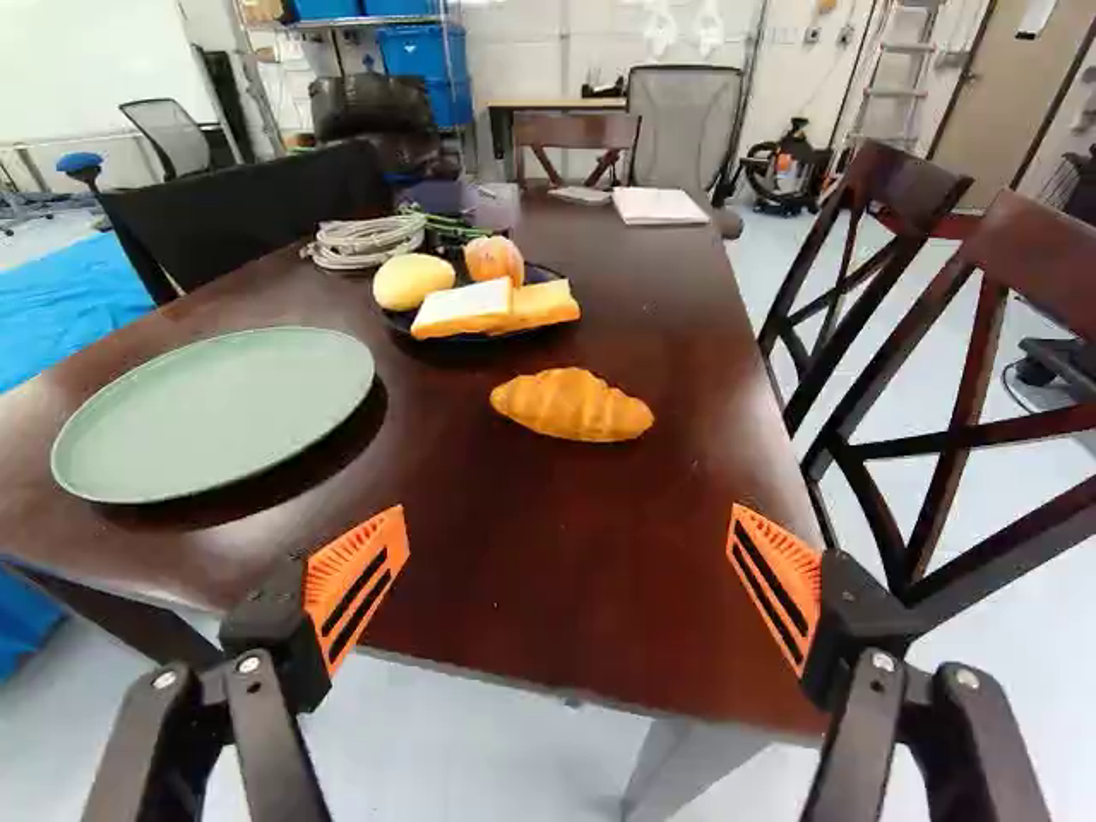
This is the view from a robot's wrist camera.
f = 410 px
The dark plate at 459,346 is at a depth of 0.462 m.
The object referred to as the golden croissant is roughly 0.139 m long.
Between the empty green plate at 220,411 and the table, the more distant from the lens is the empty green plate.
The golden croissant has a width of 0.060 m.
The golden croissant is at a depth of 0.332 m.
